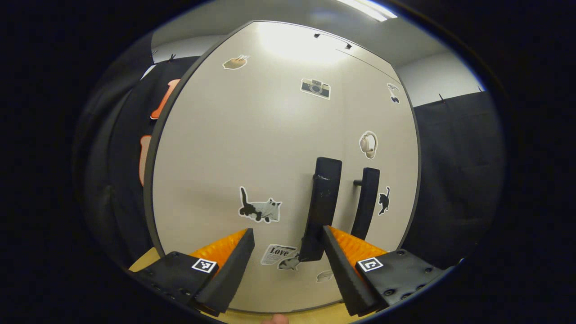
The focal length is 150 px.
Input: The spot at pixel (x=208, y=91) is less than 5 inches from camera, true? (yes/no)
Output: No.
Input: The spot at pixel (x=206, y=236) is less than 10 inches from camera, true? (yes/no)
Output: Yes.
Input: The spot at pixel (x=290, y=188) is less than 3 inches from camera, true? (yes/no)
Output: No.
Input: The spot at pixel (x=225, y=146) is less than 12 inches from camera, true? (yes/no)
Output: Yes.
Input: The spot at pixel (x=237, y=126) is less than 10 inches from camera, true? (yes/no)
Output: Yes.
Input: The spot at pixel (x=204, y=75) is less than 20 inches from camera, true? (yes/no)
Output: Yes.
